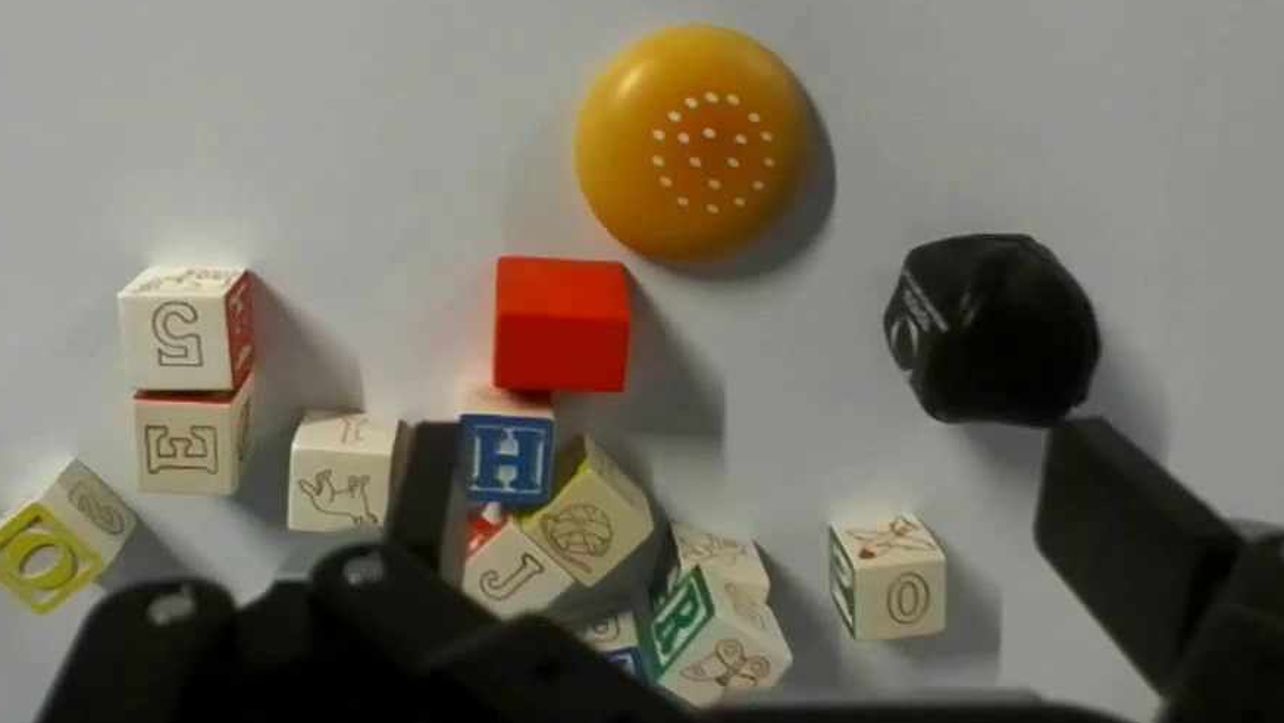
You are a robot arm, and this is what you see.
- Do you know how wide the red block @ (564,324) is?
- About 3.9 cm
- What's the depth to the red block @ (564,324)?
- About 31.2 cm
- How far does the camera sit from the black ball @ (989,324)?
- About 30.1 cm
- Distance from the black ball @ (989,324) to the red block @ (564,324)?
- About 11.9 cm
